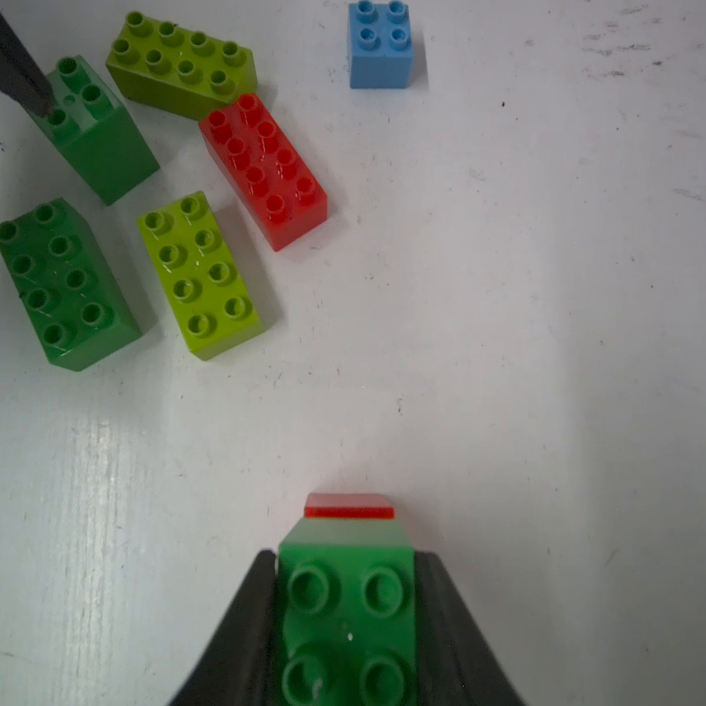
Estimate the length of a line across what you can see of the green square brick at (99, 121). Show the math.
Physical span ≈ 3.2 cm
Edges: (60, 154), (122, 103)
Apparent span = √((122 - 60)² + (154 - 103)²) = 80 px
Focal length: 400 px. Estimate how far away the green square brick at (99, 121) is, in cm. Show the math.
Depth = focal length · physical span / apparent span = 400 · 3.2 / 80 = 16.0 cm
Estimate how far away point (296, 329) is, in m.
0.19
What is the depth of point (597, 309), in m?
0.20
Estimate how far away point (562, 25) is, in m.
0.24
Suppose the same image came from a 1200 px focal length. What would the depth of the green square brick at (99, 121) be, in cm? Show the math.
Depth = focal length · physical span / apparent span = 1200 · 3.2 / 80 = 48.0 cm
